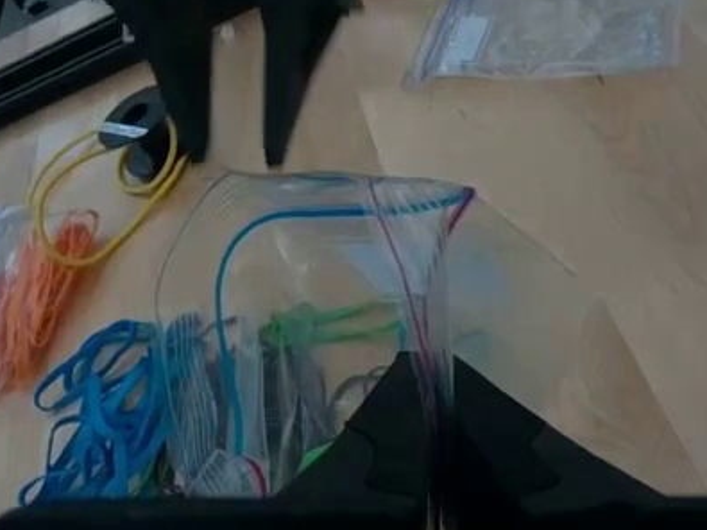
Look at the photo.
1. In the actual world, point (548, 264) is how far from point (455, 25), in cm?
21.7
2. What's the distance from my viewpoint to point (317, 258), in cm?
36.1
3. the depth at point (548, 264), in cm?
30.9
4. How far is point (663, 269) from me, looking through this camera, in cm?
28.5
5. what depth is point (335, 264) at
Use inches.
14.0
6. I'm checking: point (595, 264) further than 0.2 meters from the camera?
yes
